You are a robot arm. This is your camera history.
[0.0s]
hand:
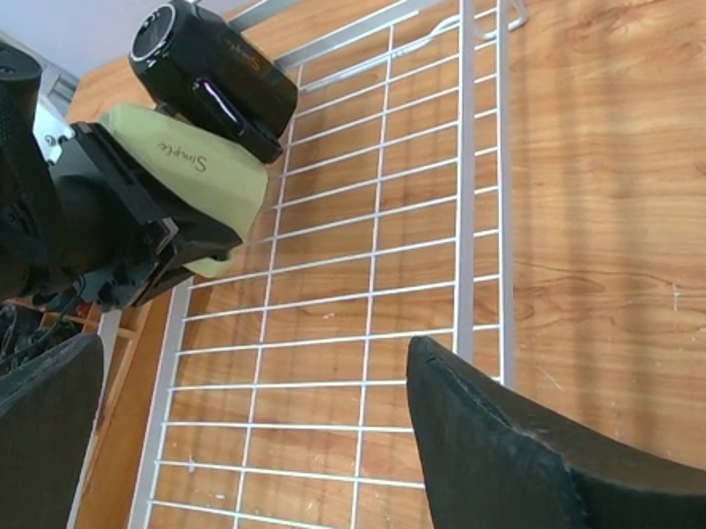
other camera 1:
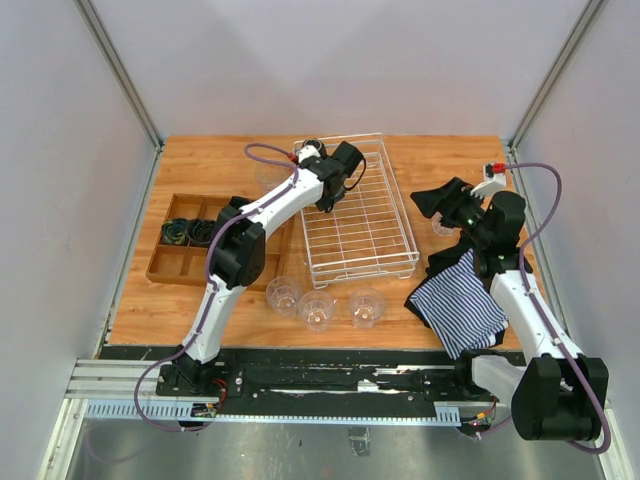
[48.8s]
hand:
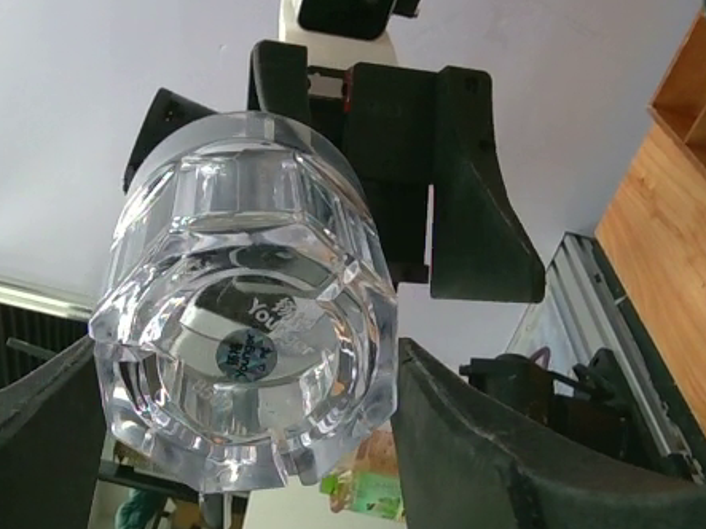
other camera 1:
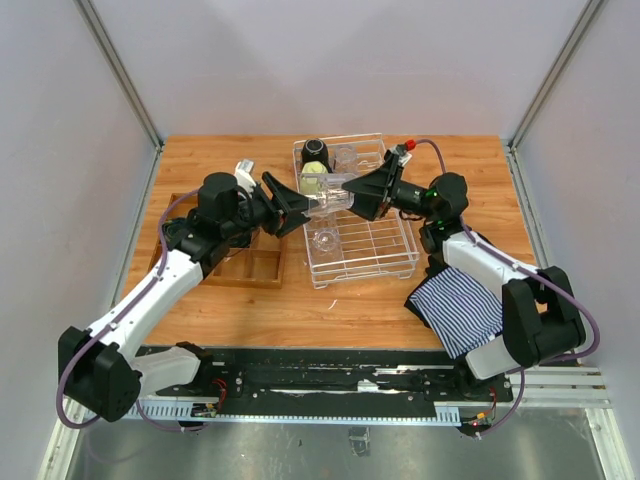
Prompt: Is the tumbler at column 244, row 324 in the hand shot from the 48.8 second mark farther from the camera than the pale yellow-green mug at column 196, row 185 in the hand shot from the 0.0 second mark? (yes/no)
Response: no

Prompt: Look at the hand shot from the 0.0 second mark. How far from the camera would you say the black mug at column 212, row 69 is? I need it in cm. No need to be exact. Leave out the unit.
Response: 43

